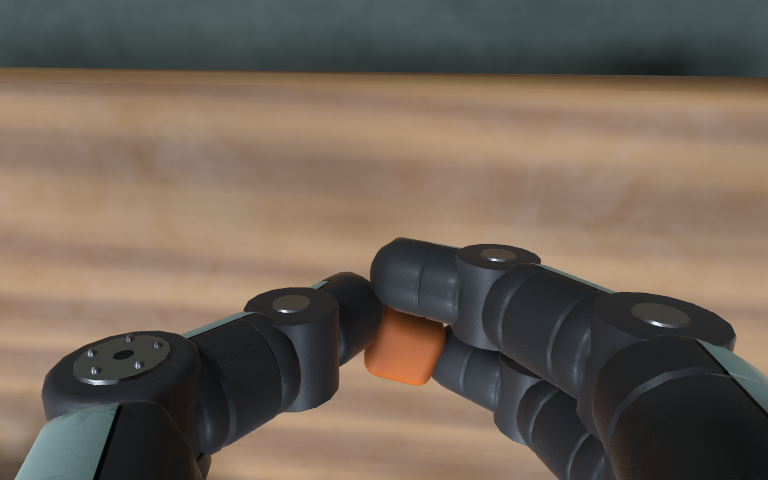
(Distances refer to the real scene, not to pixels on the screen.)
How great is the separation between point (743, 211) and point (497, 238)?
0.404 feet

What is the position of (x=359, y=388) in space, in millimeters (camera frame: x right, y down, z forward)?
(-15, 89, 289)

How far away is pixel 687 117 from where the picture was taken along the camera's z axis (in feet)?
0.76

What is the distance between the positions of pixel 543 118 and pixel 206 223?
0.18 metres

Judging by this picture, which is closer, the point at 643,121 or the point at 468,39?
the point at 643,121

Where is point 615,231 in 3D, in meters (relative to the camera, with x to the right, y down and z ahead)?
(0.121, -0.004, 0.251)

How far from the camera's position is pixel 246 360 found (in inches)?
4.10

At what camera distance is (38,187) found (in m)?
0.27

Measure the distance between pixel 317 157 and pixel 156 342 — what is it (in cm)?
16.7

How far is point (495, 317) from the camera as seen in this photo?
0.358 feet

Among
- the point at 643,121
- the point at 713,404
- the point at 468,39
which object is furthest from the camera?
the point at 468,39

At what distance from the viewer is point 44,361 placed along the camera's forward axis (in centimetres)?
29.8

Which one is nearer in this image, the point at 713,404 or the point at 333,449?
the point at 713,404

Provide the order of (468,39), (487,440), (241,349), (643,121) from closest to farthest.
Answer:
(241,349) → (643,121) → (487,440) → (468,39)

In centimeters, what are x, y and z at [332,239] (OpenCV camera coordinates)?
(-2.8, 0.0, 26.3)

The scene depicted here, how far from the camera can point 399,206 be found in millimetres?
255

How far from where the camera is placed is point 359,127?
24.4cm

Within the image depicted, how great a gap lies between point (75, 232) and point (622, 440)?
0.29m

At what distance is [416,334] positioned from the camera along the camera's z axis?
141mm

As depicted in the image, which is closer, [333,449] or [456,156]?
[456,156]

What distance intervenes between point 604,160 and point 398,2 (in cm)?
81.6

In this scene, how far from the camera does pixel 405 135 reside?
0.24m

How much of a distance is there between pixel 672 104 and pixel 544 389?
7.11 inches
